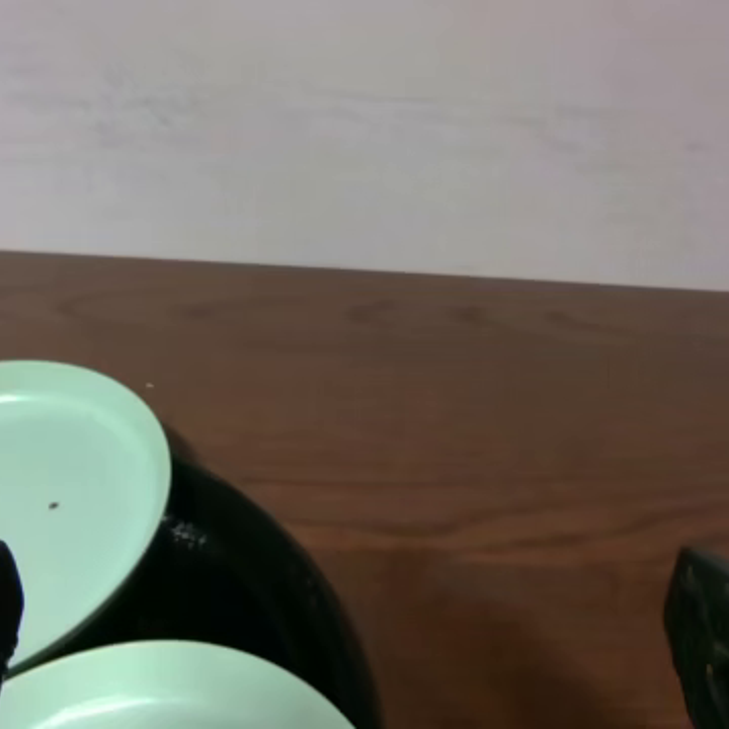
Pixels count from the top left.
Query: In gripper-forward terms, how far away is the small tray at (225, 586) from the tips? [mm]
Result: Around 150 mm.
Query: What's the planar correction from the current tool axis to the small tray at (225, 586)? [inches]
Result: Left by 1.9 in, down by 5.5 in.
